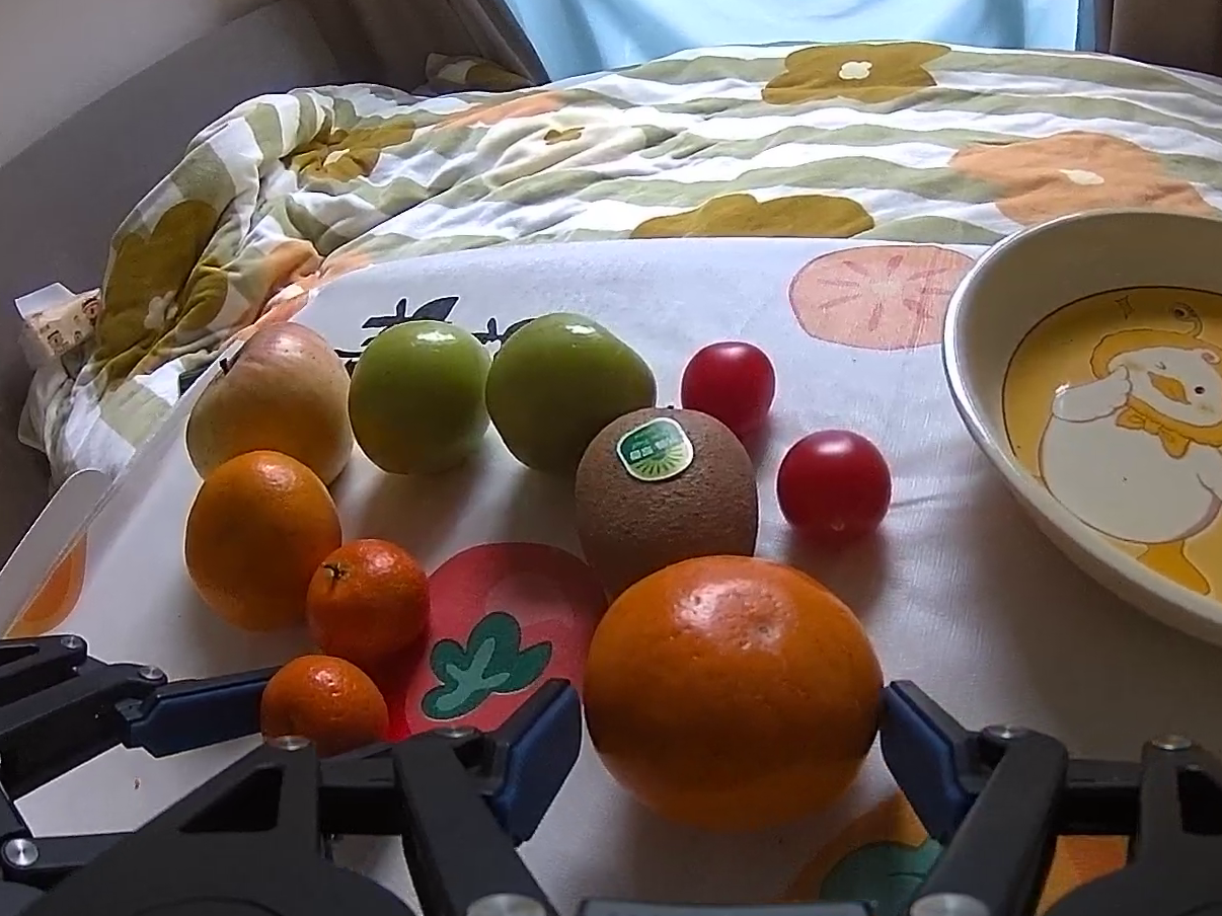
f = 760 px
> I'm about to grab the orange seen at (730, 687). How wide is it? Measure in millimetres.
Around 53 millimetres.
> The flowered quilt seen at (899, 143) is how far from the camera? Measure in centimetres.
Around 81.6 centimetres.
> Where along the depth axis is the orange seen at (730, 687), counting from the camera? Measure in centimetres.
Around 12.1 centimetres.
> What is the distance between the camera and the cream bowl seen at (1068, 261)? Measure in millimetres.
Around 252 millimetres.
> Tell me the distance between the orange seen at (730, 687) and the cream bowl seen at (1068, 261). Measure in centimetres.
Around 22.1 centimetres.
